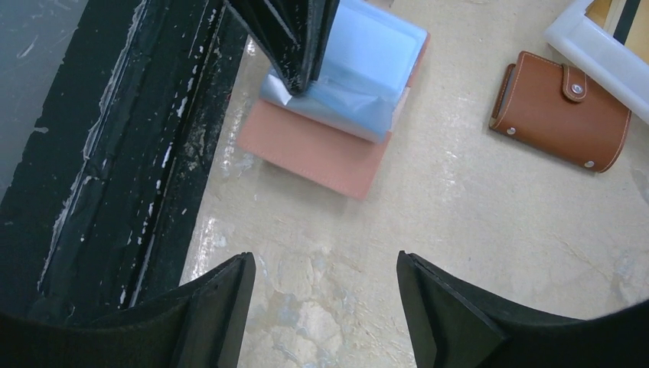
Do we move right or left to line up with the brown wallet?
right
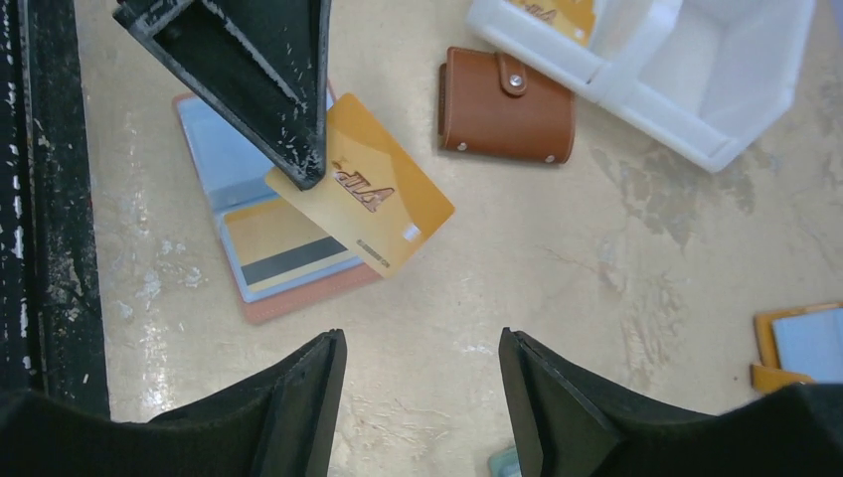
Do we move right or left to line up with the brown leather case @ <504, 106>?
right
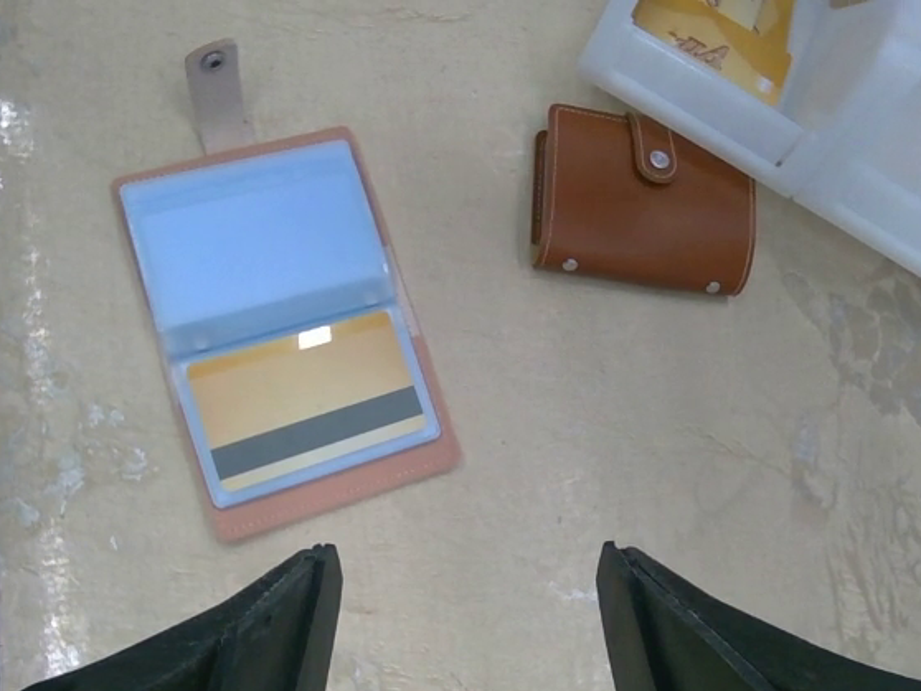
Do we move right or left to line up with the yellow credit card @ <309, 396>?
left
